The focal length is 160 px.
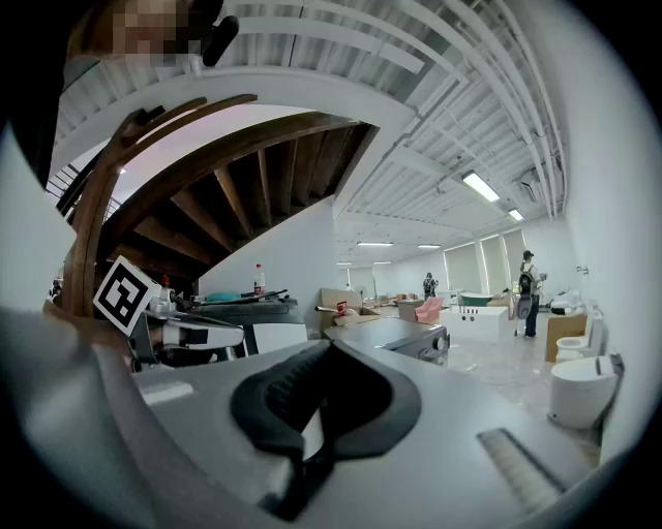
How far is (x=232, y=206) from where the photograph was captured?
1.04 metres

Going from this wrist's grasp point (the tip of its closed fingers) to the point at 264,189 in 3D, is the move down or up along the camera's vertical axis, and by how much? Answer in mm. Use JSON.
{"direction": "up", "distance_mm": 673}

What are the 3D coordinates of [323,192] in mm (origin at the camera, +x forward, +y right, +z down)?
(2043, -109, -986)

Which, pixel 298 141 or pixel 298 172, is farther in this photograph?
pixel 298 172

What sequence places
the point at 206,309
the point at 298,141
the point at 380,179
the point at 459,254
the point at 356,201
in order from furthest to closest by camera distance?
1. the point at 459,254
2. the point at 356,201
3. the point at 380,179
4. the point at 298,141
5. the point at 206,309

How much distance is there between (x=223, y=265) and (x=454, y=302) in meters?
6.76

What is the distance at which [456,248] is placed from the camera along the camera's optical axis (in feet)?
16.49

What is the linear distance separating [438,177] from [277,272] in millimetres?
2483

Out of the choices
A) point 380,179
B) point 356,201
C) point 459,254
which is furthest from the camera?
point 459,254

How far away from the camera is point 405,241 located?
5105 mm

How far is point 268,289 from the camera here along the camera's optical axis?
183.7cm

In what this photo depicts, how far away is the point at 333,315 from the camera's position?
1.42 metres

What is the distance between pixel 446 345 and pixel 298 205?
83.92 inches

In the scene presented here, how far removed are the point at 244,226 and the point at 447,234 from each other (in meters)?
5.60

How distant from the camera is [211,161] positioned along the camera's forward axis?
2.023 feet

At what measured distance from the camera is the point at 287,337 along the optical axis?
2.042 ft

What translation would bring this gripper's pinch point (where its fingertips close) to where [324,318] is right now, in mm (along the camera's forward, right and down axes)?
(1607, -71, 571)

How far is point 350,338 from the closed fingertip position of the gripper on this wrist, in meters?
0.79

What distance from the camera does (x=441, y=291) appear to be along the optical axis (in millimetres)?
4825

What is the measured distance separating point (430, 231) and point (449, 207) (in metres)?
1.45

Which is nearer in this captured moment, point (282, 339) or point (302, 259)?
point (282, 339)

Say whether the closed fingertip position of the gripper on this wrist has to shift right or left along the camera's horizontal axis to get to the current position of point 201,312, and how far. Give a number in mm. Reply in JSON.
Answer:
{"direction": "left", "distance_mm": 524}

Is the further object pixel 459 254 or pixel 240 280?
pixel 459 254

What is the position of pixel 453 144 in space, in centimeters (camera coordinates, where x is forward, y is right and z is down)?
(130.9, 147.8, -145.0)

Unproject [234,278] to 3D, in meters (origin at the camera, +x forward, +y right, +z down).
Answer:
(1.703, -1.167, 0.176)

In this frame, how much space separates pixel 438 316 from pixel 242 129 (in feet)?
16.47

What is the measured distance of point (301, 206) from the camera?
2055 mm
